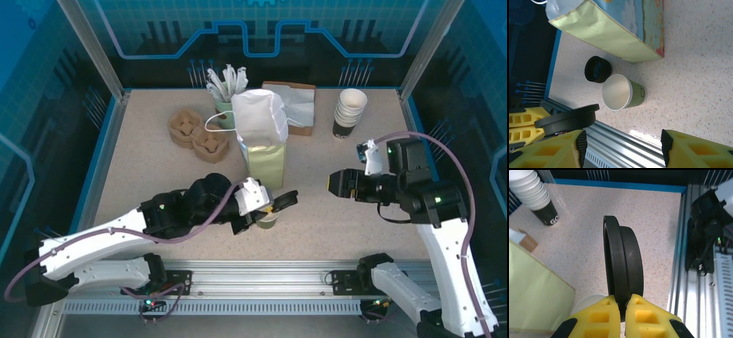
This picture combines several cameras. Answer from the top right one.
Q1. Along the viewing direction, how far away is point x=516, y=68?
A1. 0.688 meters.

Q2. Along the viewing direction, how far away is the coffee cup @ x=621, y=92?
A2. 0.405 meters.

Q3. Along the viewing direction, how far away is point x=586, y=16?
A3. 0.208 meters.

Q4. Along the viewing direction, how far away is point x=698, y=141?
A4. 0.072 meters.

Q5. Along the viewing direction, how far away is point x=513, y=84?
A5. 0.688 meters.

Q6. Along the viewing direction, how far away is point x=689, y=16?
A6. 0.353 meters.

